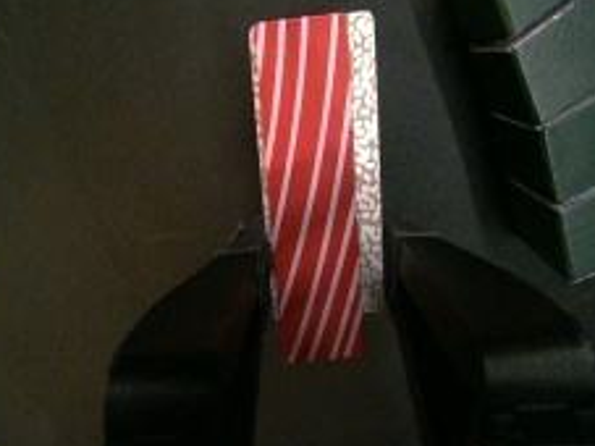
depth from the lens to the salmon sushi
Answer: About 11.6 cm.
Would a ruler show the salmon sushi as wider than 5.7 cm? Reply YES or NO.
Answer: NO.
